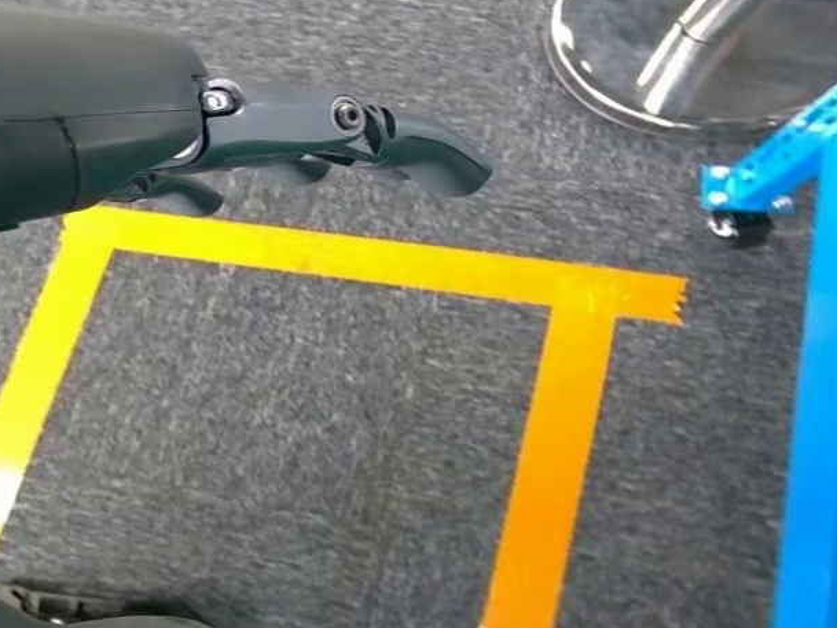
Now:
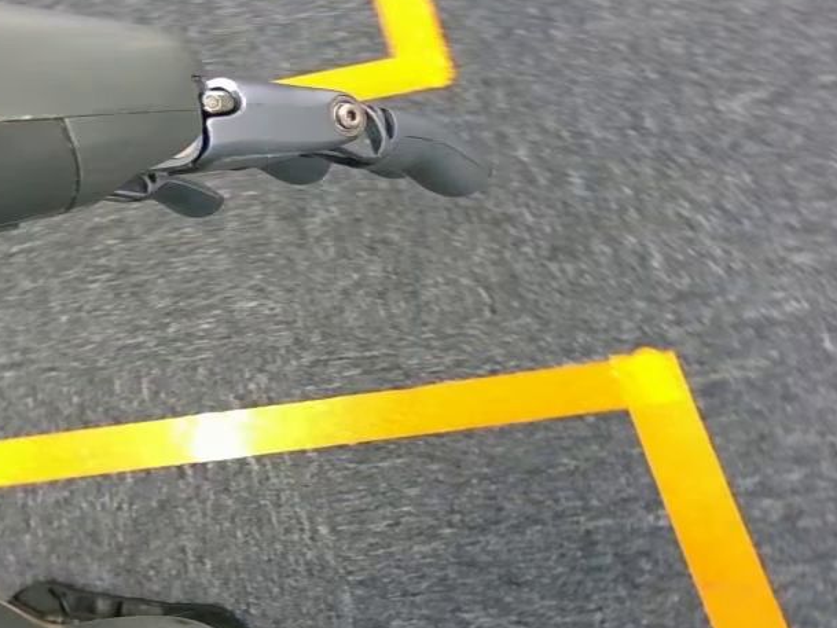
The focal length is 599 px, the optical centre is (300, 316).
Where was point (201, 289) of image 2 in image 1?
[249, 300]
